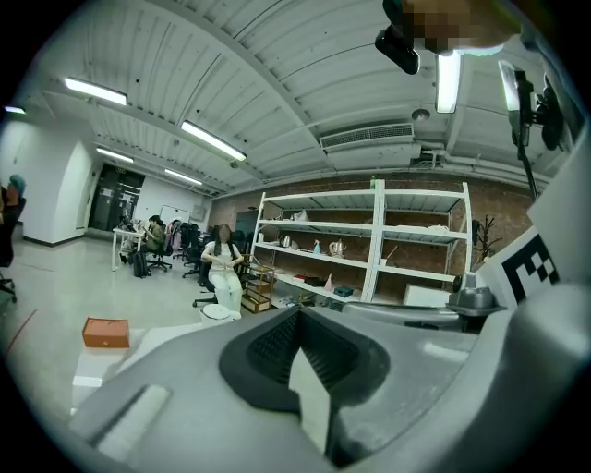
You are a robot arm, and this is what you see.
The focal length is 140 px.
Q: What's farther from the viewpoint: pixel (181, 188) or pixel (393, 176)? Tell me briefly.
A: Pixel (181, 188).
Q: What's farther from the viewpoint: pixel (387, 151) or pixel (388, 270)? Tell me briefly.
A: Pixel (387, 151).
Q: What's farther from the viewpoint: pixel (169, 233) or pixel (323, 132)? Tell me briefly.
A: Pixel (169, 233).
